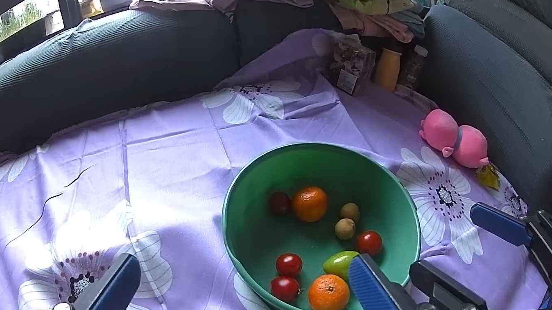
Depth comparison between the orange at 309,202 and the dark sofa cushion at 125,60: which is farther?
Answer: dark sofa cushion
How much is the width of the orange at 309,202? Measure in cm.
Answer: 4.2
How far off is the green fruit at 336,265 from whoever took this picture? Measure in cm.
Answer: 24.2
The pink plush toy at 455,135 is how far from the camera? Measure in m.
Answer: 0.382
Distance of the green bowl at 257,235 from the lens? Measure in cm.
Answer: 29.3
